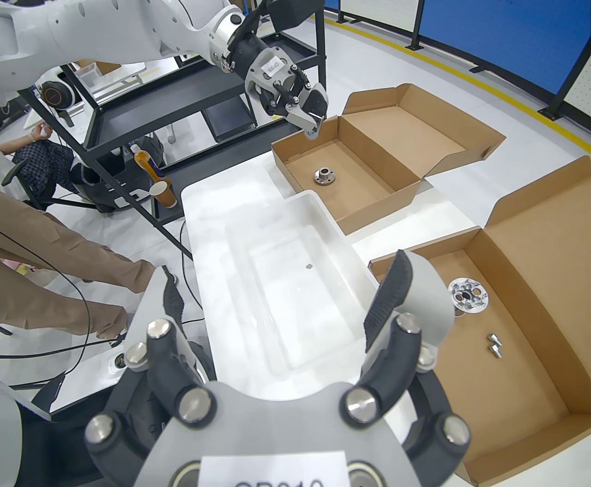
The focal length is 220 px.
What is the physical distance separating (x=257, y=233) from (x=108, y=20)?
41.0 cm

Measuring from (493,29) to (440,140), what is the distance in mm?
1738

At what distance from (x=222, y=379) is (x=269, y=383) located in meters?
0.081

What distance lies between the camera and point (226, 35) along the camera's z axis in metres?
0.280

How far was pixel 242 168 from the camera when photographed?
25.64 inches

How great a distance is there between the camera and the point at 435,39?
1711 millimetres

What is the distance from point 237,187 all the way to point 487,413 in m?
0.666

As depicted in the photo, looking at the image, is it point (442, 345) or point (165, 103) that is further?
point (165, 103)

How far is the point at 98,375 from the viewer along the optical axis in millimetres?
630

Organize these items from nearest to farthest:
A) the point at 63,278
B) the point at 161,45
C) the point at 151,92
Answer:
the point at 161,45, the point at 151,92, the point at 63,278

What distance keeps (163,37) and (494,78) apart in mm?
2309

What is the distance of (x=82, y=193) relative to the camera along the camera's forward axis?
140.4 centimetres

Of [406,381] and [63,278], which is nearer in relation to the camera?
[406,381]

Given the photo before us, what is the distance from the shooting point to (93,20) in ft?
0.812

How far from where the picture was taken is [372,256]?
447mm

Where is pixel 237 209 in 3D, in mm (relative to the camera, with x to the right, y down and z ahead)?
(-139, -79, 572)

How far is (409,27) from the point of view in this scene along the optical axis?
187.9 centimetres

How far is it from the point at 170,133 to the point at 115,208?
0.799 meters

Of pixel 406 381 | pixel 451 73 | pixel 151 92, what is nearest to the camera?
pixel 406 381

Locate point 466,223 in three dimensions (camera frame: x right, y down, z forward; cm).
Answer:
(36.2, -3.5, 44.5)

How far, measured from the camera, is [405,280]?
83mm

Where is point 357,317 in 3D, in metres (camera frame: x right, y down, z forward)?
(0.116, 0.137, 0.395)
